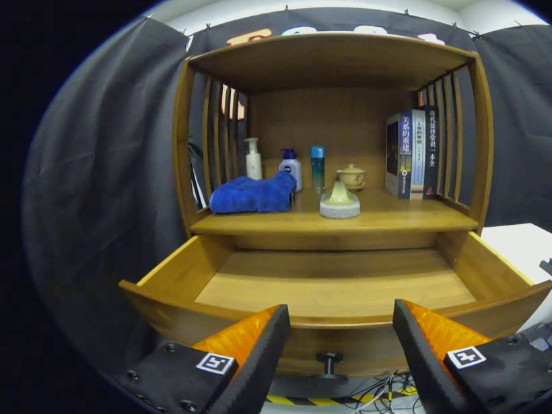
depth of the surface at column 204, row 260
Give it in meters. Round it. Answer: Approximately 0.42 meters.
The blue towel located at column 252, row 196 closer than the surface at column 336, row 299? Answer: no
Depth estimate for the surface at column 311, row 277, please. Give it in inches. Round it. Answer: Depth: 16 inches.
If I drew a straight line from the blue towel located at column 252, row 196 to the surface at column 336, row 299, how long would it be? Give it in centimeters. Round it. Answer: Close to 27 centimeters.
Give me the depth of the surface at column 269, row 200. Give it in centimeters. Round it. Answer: The depth is 44 centimeters.
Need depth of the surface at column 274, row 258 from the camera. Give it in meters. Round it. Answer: Depth: 0.49 meters.
